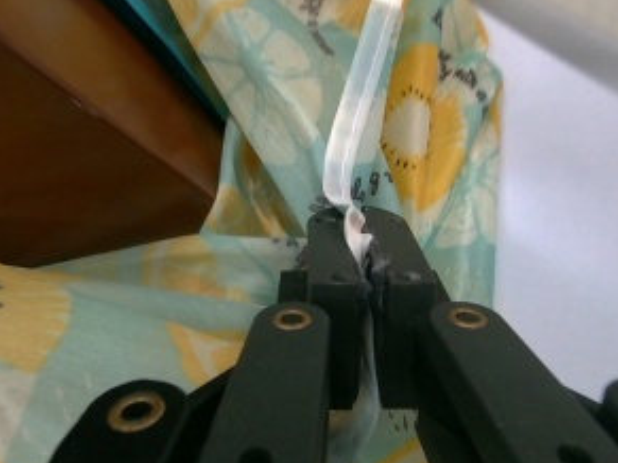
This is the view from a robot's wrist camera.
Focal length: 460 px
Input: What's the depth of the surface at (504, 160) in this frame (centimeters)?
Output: around 13.3 cm
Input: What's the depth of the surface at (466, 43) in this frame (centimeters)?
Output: around 13.4 cm
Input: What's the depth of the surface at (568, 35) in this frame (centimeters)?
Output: around 14.3 cm
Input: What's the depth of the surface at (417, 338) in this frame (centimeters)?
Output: around 7.5 cm
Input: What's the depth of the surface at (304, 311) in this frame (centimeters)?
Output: around 7.2 cm
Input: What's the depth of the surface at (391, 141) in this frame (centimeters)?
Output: around 11.4 cm
